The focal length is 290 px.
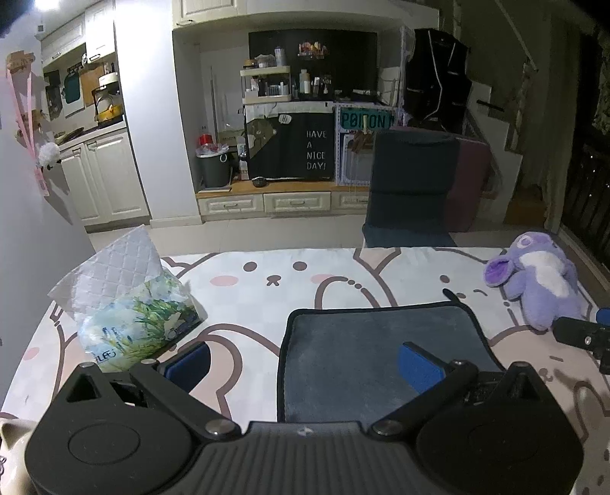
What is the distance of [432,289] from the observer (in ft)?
1.47

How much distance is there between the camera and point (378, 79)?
1.75 metres

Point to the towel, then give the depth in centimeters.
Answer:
(378, 342), 36.4 centimeters

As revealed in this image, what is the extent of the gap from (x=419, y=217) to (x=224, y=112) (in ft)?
5.74

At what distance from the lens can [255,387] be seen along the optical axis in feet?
1.07

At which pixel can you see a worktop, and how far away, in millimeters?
(267, 266), 499 millimeters

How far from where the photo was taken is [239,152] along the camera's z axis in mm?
1972

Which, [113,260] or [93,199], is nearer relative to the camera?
[113,260]

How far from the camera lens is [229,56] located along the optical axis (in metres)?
1.63

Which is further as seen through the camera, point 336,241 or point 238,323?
point 336,241

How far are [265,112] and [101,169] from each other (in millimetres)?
1371

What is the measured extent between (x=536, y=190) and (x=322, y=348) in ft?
10.24

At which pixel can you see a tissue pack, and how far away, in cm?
(133, 324), 31.0 cm

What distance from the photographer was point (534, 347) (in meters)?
0.34

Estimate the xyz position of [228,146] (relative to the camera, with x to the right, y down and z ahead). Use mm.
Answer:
(-570, -1003, 1941)

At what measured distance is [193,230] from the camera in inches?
79.39

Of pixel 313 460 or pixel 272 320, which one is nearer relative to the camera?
pixel 313 460

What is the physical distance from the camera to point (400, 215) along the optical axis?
1.16 metres

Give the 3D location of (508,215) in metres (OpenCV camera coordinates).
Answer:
(1.850, -0.573, 2.056)

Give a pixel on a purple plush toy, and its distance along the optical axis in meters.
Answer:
(541, 281), 0.365 meters

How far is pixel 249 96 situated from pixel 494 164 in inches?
74.78
